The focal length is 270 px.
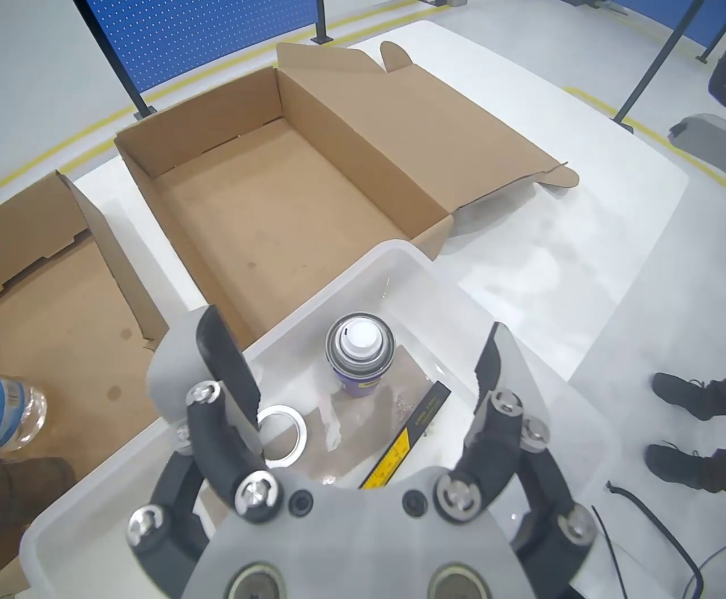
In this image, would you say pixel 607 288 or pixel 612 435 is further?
pixel 607 288

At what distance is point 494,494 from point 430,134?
14.45 inches

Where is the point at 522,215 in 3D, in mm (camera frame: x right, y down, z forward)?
(207, -119, 333)

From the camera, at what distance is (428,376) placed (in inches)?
10.04

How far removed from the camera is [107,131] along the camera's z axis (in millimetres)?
1589

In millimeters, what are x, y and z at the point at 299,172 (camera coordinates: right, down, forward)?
(-75, -180, 349)

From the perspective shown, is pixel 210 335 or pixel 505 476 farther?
pixel 210 335

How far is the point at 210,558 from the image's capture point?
0.050 meters

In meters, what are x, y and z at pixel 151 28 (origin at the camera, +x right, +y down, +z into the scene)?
(-1.202, -1.647, 1.396)

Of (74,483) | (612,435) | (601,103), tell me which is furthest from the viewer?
(601,103)

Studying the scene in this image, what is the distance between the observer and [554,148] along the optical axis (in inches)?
15.14

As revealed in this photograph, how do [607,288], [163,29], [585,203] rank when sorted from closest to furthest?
1. [607,288]
2. [585,203]
3. [163,29]

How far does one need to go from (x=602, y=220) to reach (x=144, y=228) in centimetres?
57.4

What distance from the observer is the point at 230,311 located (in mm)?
254

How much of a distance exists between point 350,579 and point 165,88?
258.1cm

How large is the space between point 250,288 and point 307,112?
239 mm

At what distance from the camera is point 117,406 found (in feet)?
0.774

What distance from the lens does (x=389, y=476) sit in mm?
216

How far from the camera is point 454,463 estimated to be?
228mm

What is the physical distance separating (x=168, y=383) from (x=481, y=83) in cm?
61.3

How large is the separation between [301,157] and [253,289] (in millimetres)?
200

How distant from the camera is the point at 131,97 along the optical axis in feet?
5.134

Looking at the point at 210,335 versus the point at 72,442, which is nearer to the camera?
the point at 210,335
